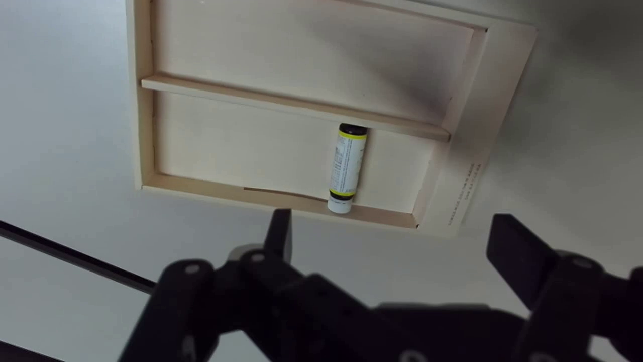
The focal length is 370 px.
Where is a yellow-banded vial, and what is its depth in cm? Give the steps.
Pixel: (347, 162)
Opposite edges: (332, 166), (359, 171)
Size in the image = sqrt((359 - 332)^2 + (171 - 166)^2) = 27 px
Actual size ≈ 2.4 cm
Distance from the camera = focal length * actual size / size in the image = 370 * 2.4 / 27 = 32.9 cm
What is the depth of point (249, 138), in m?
0.32
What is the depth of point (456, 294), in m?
0.40
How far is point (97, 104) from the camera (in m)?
0.30
